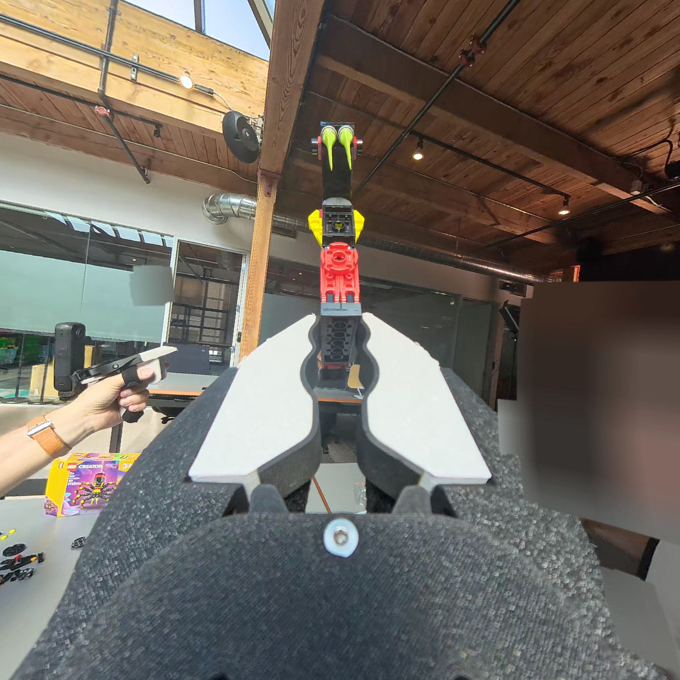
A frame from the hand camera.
**How far away does the spot at x=11, y=33 sit from the point where this was shot?**
2.32 m

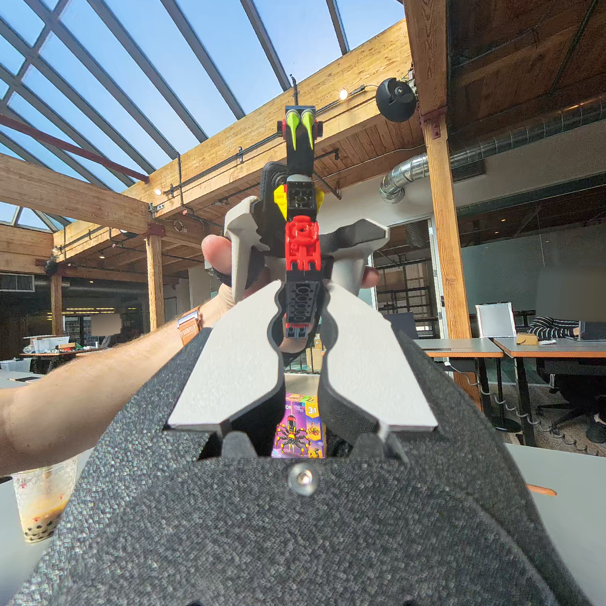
**How far away does the spot at x=326, y=147 sit from the point where this was shot?**
3.68 m

